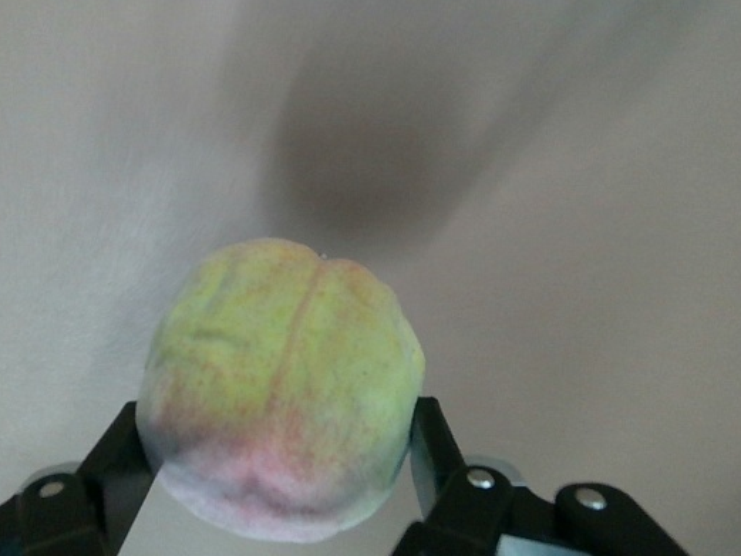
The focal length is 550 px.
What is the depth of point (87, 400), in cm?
26.8
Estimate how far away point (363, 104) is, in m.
0.207
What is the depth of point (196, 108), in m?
0.208
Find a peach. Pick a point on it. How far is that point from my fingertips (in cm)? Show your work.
Where the fingertips would meet: at (281, 417), depth ~ 16.4 cm
Peach: at (283, 374), depth ~ 12.3 cm
Forward = object depth - fingertip depth = 12.3 - 16.4 = -4.1 cm
Right of the fingertips ~ 0.3 cm
Down from the fingertips ~ -2.4 cm
Straight-line distance = sqrt(forward**2 + right**2 + down**2) = sqrt((-4.1)**2 + 0.3**2 + (-2.4)**2) = 4.8 cm
